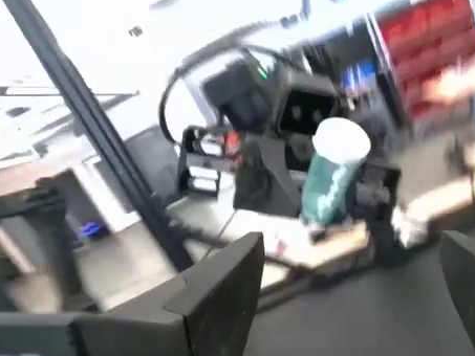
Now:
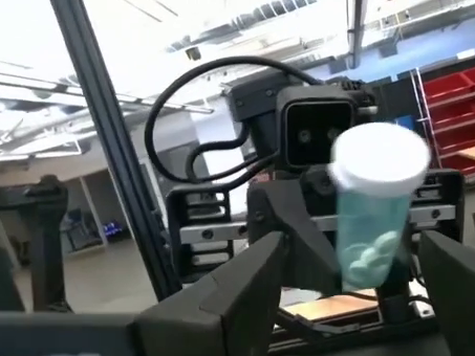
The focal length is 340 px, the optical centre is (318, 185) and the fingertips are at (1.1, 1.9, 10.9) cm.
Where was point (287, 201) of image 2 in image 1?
[272, 155]
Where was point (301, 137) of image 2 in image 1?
[294, 110]
